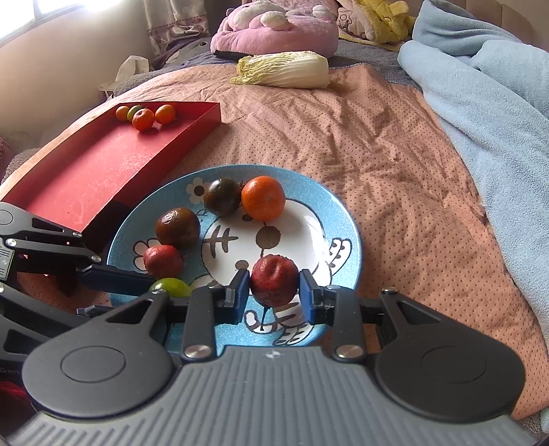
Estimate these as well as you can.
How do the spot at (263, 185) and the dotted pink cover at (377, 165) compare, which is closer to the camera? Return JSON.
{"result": "spot at (263, 185)"}
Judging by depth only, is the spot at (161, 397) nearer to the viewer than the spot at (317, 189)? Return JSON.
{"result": true}
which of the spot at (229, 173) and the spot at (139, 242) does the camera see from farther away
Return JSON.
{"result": "spot at (229, 173)"}
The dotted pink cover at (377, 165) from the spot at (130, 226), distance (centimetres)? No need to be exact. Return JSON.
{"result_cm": 28}
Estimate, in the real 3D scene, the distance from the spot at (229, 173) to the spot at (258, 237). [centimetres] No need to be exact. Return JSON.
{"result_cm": 8}
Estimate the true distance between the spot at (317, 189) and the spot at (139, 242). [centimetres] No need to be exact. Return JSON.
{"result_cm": 17}
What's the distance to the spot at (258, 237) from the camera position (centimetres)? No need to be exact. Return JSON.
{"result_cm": 23}
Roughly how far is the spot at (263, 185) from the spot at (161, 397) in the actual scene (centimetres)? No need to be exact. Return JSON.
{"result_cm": 20}
